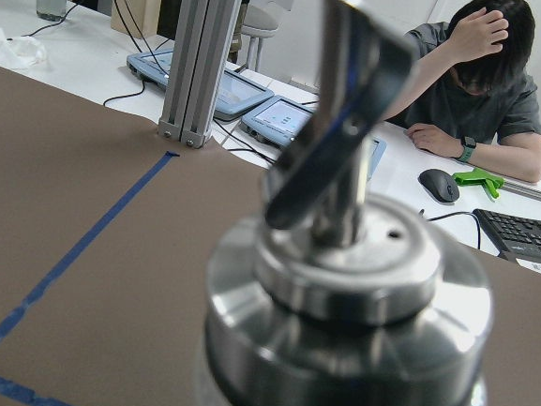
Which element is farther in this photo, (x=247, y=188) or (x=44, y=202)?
(x=247, y=188)

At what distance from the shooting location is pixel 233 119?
0.95 metres

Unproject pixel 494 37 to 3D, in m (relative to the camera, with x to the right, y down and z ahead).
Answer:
(0.495, -0.367, 0.947)

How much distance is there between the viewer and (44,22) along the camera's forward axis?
1083mm

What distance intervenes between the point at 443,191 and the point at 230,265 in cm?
86.9

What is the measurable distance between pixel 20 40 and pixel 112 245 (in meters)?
0.73

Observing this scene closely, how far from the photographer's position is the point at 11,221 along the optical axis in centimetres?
40.3

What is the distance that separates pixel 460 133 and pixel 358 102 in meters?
1.27

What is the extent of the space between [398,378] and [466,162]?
1145mm

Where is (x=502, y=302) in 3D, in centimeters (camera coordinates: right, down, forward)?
(28.4, 12.2, 52.8)

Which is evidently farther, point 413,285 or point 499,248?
point 499,248

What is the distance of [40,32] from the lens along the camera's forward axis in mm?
1034

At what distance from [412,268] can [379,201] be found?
36mm

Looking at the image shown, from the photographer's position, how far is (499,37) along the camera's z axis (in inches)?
37.20

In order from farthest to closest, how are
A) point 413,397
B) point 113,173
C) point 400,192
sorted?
1. point 400,192
2. point 113,173
3. point 413,397

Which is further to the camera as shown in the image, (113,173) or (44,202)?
(113,173)

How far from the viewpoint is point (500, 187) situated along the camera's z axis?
1.06 meters

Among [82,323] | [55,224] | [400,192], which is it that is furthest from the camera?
[400,192]

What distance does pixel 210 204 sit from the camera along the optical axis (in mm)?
513

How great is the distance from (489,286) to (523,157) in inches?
29.78

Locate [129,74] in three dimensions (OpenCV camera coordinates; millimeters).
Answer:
(-319, -292, 988)

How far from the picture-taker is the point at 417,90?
1.09 metres

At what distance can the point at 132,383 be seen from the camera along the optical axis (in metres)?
0.32
